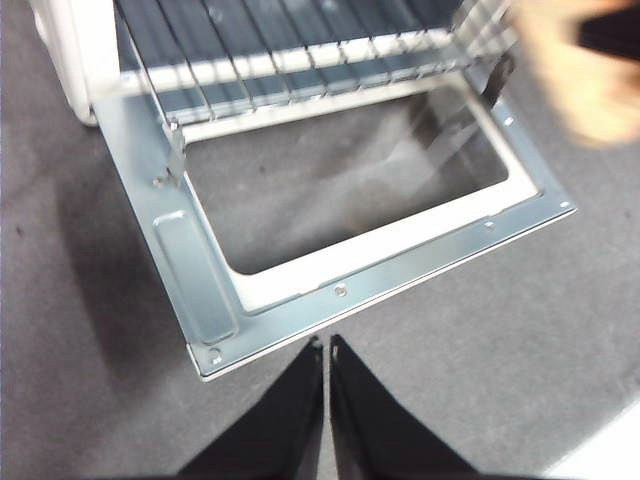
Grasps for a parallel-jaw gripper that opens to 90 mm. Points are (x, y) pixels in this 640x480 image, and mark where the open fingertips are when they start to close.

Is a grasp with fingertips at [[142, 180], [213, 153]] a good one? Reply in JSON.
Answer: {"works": true}

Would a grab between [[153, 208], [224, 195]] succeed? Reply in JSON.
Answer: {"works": false, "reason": "misses"}

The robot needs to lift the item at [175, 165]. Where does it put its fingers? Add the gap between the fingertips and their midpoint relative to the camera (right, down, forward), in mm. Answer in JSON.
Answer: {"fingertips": [[149, 167], [202, 156]], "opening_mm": 28, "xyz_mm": [-81, -42, 244]}

